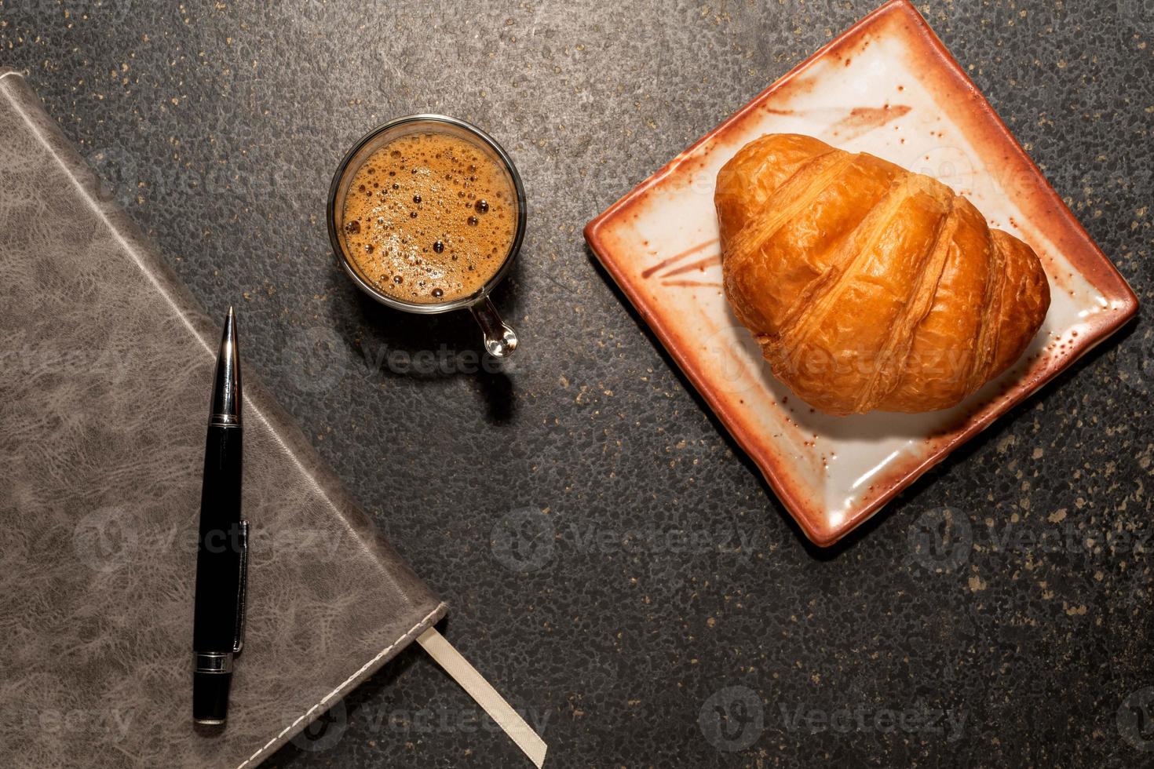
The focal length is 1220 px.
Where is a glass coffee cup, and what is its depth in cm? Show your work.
Pixel: (494, 269)
Edge pixels: (376, 128), (510, 354)
Size in the image = √((510 - 376)² + (354 - 128)²) = 263 px
Actual size ≈ 8.7 cm
Depth = focal length × actual size / size in the image = 1220 × 8.7 / 263 = 40.4 cm
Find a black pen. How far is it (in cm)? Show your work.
Pixel: (220, 545)
Edge pixels: (210, 722), (231, 310)
Size in the image = √((231 - 210)² + (722 - 310)²) = 413 px
Actual size ≈ 13.8 cm
Depth = focal length × actual size / size in the image = 1220 × 13.8 / 413 = 40.8 cm
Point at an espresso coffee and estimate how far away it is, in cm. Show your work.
Pixel: (429, 218)
Edge pixels: (346, 250), (513, 186)
Size in the image = √((513 - 346)² + (250 - 186)²) = 179 px
Actual size ≈ 6.0 cm
Depth = focal length × actual size / size in the image = 1220 × 6.0 / 179 = 40.9 cm
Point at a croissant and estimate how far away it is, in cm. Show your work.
Pixel: (869, 279)
Edge pixels: (714, 196), (1019, 355)
Size in the image = √((1019 - 714)² + (355 - 196)²) = 344 px
Actual size ≈ 10.5 cm
Depth = focal length × actual size / size in the image = 1220 × 10.5 / 344 = 37.2 cm
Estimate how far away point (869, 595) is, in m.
0.435
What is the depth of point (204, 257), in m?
0.434
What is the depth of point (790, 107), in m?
0.417
